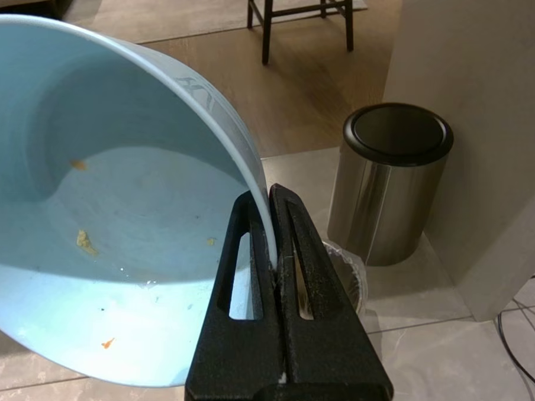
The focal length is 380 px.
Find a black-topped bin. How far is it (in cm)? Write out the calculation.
Location: (392, 177)
Opposite edges: (338, 166), (433, 199)
Apparent size = sqrt((433 - 338)**2 + (199 - 166)**2) = 101 px
True size ~ 19.9 cm
Depth = focal length * true size / apparent size = 380 * 19.9 / 101 = 74.9 cm
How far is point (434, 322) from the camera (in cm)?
79.0
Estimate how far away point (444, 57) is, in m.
0.747
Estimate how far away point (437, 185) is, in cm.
75.9
